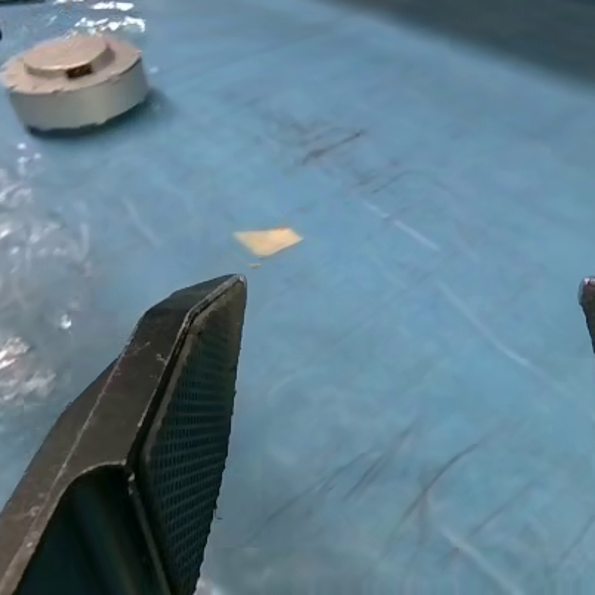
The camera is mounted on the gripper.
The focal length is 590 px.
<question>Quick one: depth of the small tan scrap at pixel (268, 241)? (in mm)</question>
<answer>about 304 millimetres</answer>
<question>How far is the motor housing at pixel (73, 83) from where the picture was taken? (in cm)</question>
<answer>about 38.8 centimetres</answer>
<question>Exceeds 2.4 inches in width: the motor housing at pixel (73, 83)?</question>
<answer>yes</answer>
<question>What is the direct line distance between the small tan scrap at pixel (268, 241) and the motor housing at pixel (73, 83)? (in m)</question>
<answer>about 0.196 metres</answer>
